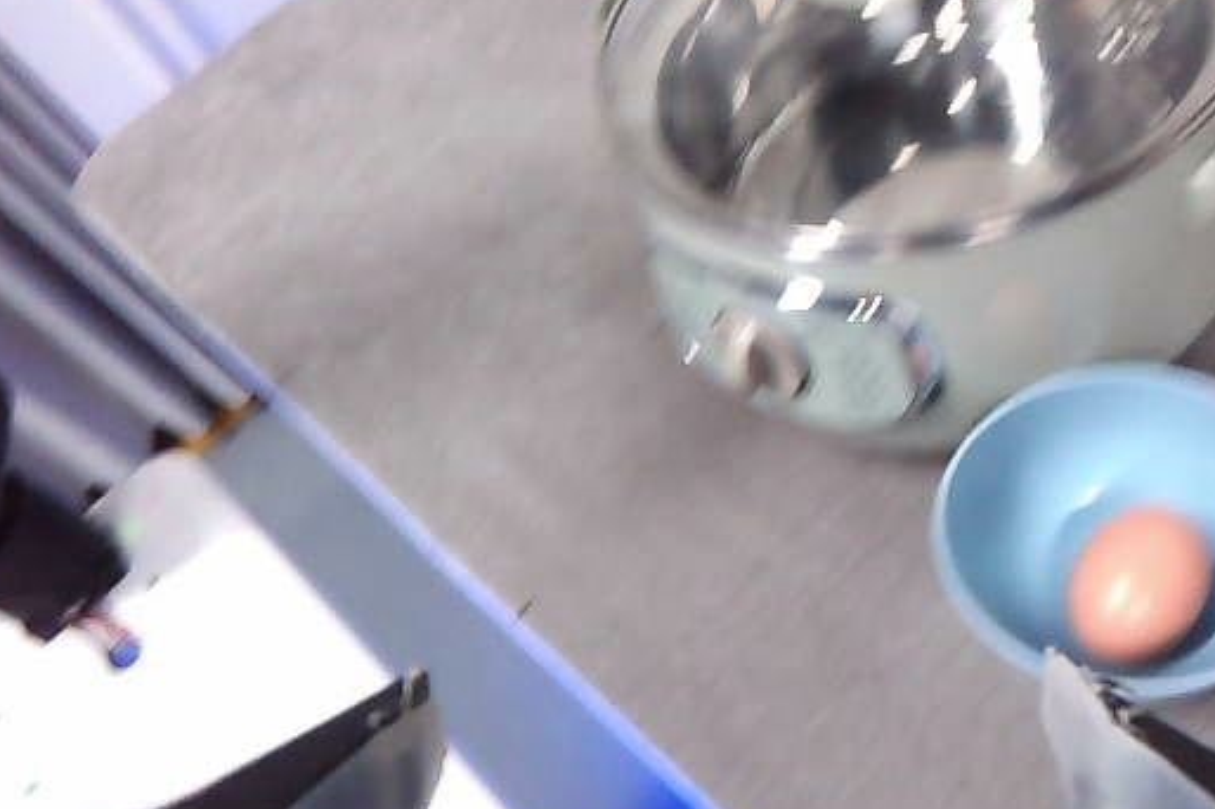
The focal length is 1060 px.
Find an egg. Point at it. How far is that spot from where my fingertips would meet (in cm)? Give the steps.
Where the fingertips would meet: pixel (750, 699), depth: about 13.4 cm
Egg: pixel (1140, 585), depth: about 35.1 cm
Ahead = object depth - fingertip depth = 35.1 - 13.4 = 21.7 cm
Right of the fingertips: about 12.8 cm
Down from the fingertips: about 0.4 cm
Distance = sqrt(ahead^2 + right^2 + down^2) = sqrt(21.7^2 + 12.8^2 + 0.4^2) = 25.2 cm
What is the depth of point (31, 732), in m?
0.496
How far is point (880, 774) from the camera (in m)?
0.383
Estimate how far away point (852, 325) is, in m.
0.349
